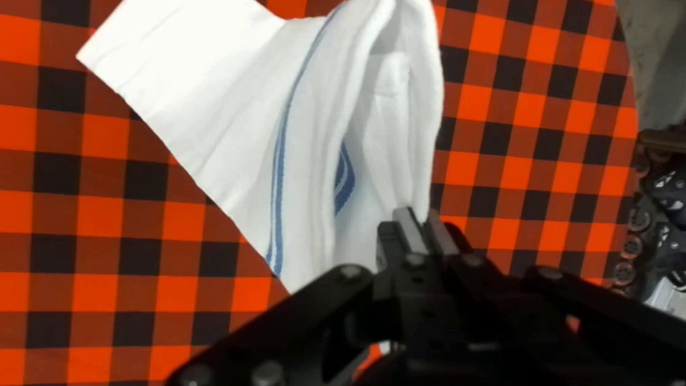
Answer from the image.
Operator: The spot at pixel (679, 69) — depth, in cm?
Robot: 156.0
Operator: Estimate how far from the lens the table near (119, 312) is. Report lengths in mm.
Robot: 469
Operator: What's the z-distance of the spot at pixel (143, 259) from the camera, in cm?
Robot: 46.6
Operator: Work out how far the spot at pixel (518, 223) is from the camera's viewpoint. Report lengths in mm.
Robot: 602
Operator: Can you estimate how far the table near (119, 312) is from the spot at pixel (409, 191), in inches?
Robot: 16.4
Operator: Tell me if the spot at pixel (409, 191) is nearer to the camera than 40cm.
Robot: yes
